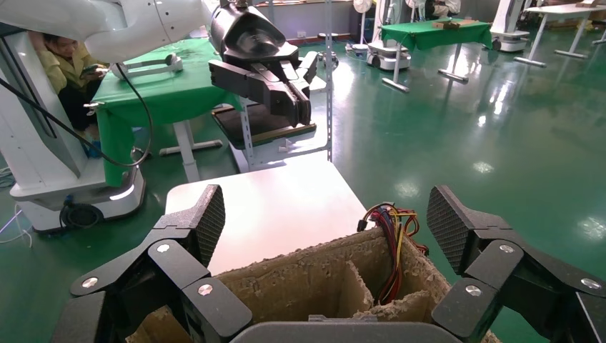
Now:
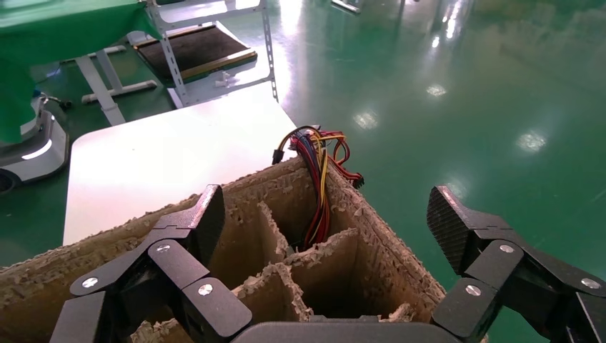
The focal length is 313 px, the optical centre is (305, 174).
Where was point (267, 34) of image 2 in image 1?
[329, 111]
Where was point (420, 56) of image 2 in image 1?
[466, 133]
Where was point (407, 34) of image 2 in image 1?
[454, 113]
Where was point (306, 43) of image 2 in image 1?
[357, 116]
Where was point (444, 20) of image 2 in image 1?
[491, 102]
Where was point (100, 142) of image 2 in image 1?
[190, 194]
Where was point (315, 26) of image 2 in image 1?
[366, 100]
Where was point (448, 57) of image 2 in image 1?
[495, 136]
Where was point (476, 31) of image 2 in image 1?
[524, 113]
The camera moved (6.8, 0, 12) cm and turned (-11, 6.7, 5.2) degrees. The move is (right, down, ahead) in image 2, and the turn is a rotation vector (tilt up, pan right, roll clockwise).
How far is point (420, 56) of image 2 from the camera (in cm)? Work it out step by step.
In image 1: (466, 133)
Lens distortion: small
Without the rotation = (466, 133) rotated by (11, -6.7, -5.2) degrees = (422, 60)
Disparity in y = 60 - 56 = 4 px, too small to triangulate
Estimated depth ~ 253.4 cm
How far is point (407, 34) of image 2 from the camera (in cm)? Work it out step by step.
In image 1: (454, 113)
Lens distortion: small
Without the rotation = (454, 113) rotated by (11, -6.7, -5.2) degrees = (410, 40)
Disparity in y = 40 - 34 = 6 px, too small to triangulate
Estimated depth ~ 283.0 cm
